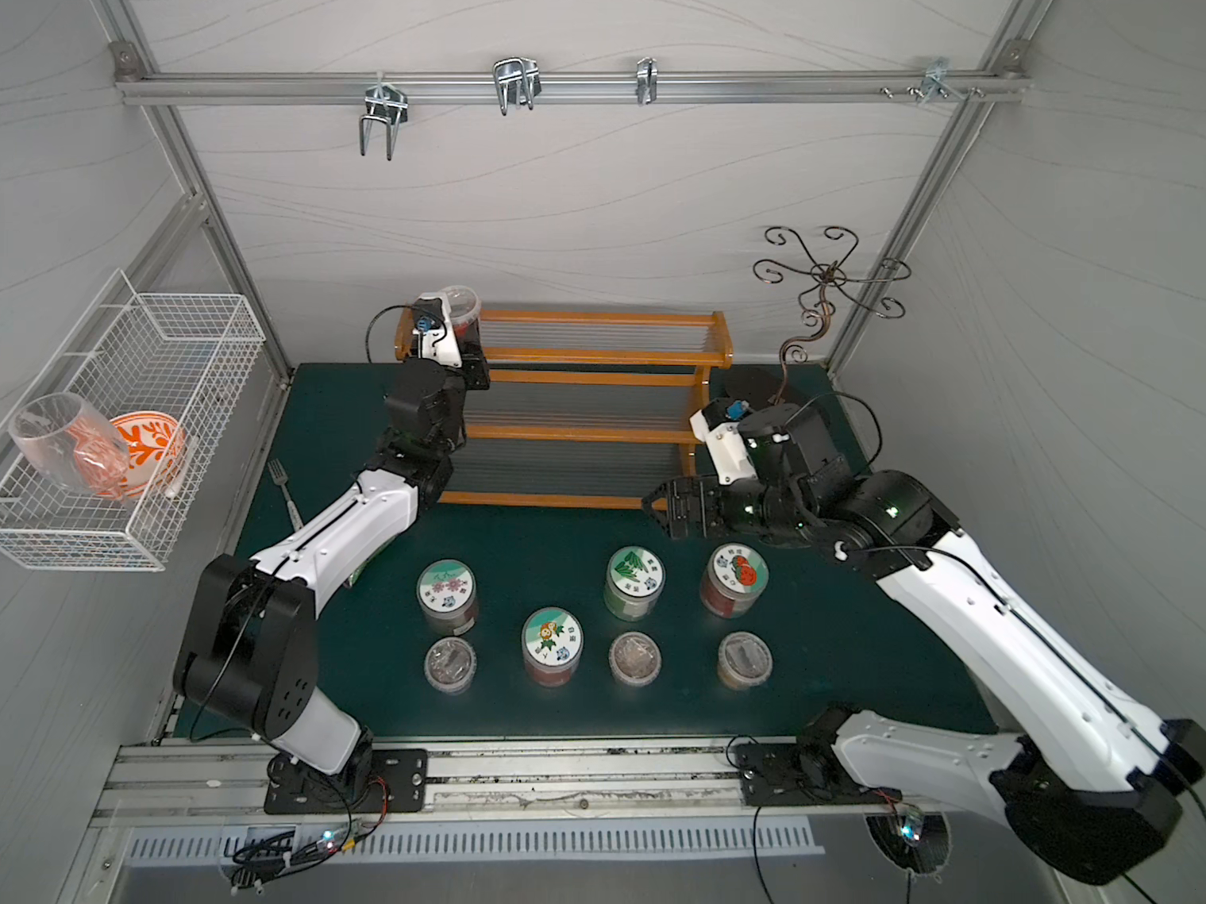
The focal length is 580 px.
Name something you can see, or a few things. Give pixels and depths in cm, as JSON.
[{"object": "aluminium top rail", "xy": [132, 86], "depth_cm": 79.0}, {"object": "white wire basket", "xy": [94, 466], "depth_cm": 56.7}, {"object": "clear glass cup", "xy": [59, 433], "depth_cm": 48.8}, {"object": "metal hook", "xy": [937, 81], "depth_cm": 78.9}, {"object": "orange patterned bowl", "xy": [156, 442], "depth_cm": 69.2}, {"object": "metal single hook", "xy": [646, 85], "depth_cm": 80.8}]
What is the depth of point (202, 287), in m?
0.98
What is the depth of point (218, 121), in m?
0.88
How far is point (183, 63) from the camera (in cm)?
82.0
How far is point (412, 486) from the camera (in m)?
0.61
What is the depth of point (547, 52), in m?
0.81
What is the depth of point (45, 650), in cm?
65.6
